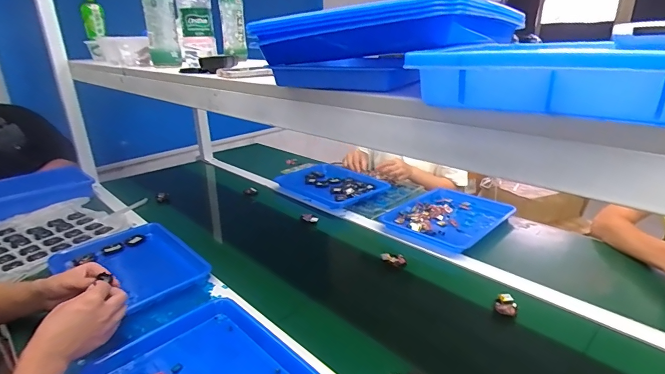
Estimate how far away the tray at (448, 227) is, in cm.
107.9
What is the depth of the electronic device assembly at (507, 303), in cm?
72.2
